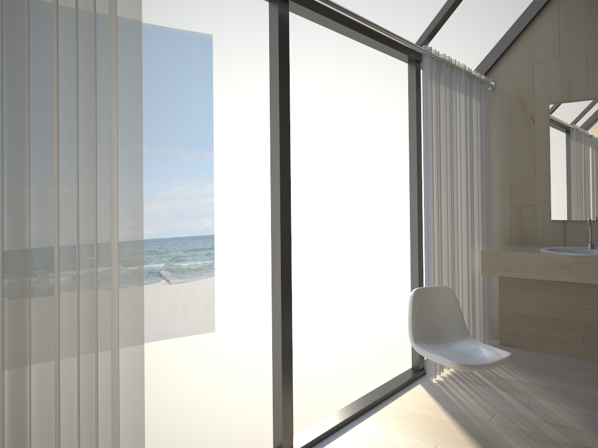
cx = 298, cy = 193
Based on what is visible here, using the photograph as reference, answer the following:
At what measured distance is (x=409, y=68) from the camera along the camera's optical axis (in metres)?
3.39

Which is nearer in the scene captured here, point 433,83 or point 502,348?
point 433,83

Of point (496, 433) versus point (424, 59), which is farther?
point (424, 59)

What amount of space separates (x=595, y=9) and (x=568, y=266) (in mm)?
1884

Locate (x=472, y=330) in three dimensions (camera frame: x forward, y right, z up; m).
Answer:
(3.73, 1.25, -0.99)

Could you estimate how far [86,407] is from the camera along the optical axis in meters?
1.44

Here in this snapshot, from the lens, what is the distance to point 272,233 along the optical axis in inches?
90.3

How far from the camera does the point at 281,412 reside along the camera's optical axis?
2259 millimetres

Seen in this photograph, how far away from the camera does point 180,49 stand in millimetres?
13205

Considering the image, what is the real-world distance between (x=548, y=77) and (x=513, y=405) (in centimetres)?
242

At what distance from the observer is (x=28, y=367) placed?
1.28 metres

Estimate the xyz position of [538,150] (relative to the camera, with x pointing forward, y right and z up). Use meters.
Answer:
(3.97, 1.84, 0.32)

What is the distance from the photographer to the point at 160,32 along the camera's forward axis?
1293 cm

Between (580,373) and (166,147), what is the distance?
36.5ft

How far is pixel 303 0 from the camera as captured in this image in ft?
7.87

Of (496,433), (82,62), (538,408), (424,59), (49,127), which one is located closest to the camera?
(49,127)

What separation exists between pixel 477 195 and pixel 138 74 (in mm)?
2950

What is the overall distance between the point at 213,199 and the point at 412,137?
1069 centimetres

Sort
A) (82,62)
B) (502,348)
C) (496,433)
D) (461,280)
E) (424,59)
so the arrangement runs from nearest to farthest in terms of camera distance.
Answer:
(82,62)
(496,433)
(424,59)
(461,280)
(502,348)

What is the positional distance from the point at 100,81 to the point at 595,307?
3.57 meters

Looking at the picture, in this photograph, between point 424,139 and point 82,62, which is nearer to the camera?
point 82,62

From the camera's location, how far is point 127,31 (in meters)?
1.55

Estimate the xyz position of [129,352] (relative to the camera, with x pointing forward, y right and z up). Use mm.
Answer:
(1540, -504, -476)
